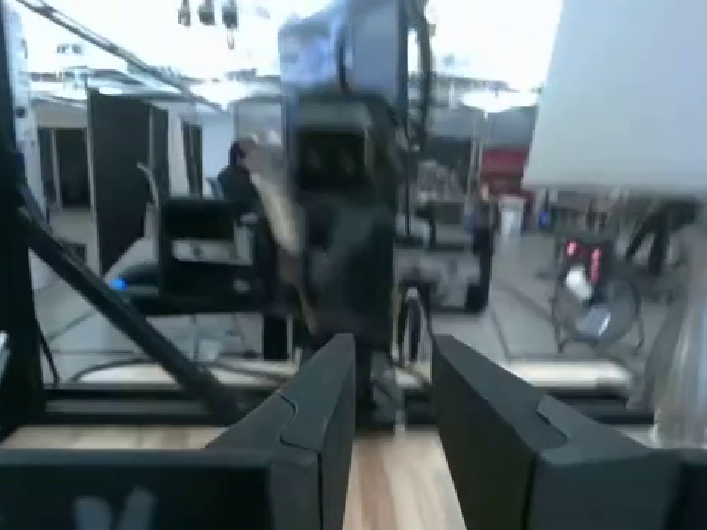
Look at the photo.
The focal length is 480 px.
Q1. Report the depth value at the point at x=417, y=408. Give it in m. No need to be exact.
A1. Somewhere near 0.52 m.

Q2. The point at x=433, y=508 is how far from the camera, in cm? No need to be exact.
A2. The camera is 40 cm from the point at x=433, y=508.

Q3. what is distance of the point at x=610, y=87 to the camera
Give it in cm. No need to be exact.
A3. It's 25 cm away.

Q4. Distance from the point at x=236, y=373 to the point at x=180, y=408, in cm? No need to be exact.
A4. They're about 11 cm apart.

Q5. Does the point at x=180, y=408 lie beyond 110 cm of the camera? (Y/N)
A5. N

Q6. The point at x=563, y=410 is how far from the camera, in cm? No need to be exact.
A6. Close to 7 cm.

